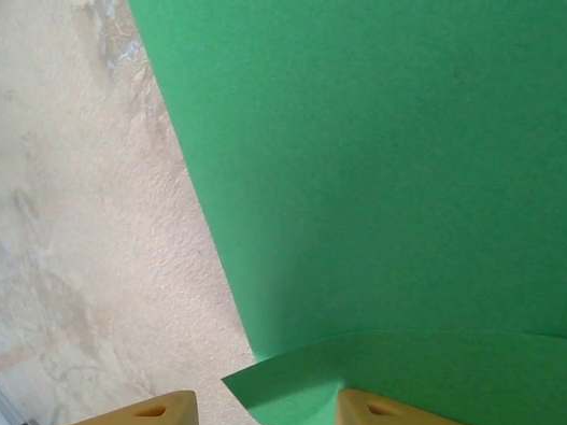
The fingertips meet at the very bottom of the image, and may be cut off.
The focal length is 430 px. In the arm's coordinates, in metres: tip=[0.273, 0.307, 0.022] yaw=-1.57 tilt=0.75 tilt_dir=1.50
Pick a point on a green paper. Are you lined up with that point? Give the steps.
Green paper: at (535, 392)
Going straight down, the gripper lands at: (269, 408)
Gap right in the picture ≈ 0.045 m
Gap up in the picture ≈ 0.027 m
Picture right, in the arm's axes = (cos(yaw), sin(yaw)) = (cos(-1.57), sin(-1.57)) = (0.001, -1.000)
Picture up, in the arm's axes = (-sin(yaw), cos(yaw)) = (1.000, 0.001)
Move = gap right × picture right + gap up × picture up = 0.045 × (0.001, -1.000) + 0.027 × (1.000, 0.001) = (0.027, -0.045) m
Goal = tip + move = (0.273, 0.307) + (0.027, -0.045) = (0.300, 0.262) m
Length of the move = √(0.027² + (-0.045)²) = 0.052 m
Lined up (within 0.02 m)? 0.052 ≥ 0.02, so no
